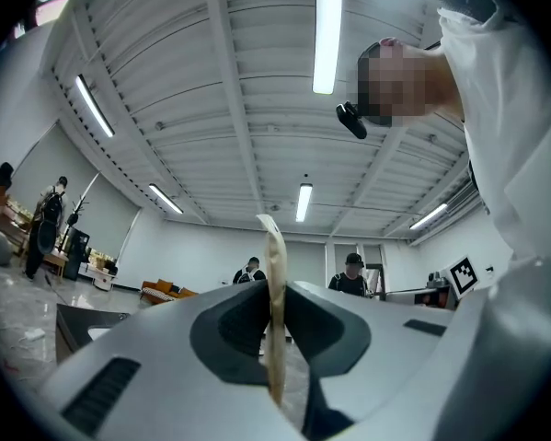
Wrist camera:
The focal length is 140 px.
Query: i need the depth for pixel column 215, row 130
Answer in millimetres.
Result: 1606 mm.
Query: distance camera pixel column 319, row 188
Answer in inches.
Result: 97.5 in.
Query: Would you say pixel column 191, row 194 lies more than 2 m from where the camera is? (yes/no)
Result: Yes.
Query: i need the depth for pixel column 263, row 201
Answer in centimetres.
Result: 299.1 cm.
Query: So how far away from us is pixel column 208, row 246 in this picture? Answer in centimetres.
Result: 382.2 cm.
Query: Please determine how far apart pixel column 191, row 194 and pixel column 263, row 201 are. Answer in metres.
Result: 1.796 m.
